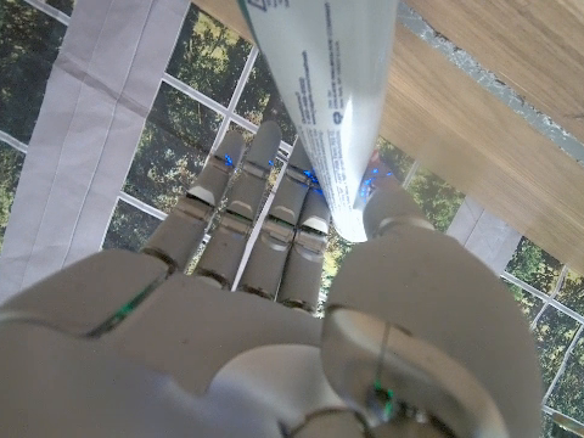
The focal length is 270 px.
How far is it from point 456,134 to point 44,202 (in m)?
0.64

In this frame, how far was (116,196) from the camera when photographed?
0.47 meters

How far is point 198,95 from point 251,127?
0.10 meters

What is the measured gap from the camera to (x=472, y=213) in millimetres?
530

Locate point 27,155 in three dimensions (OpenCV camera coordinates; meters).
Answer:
(-0.438, -0.097, 0.444)

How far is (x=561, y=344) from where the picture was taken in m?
0.60

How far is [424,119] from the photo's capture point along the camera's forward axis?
13.41 inches

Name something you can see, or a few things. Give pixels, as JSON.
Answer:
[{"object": "white toothpaste tube", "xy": [320, 99]}]

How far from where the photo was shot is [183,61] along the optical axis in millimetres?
440

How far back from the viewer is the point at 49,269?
481mm

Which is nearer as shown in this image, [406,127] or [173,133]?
[406,127]

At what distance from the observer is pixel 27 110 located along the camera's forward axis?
43.5 cm

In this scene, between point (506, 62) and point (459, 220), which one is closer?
point (506, 62)

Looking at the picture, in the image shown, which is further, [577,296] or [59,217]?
[577,296]

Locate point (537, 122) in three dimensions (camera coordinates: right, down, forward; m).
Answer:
(0.202, -0.073, 0.233)

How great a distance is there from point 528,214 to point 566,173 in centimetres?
18.6

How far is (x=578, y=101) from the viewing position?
0.19 metres

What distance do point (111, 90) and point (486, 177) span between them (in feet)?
1.91
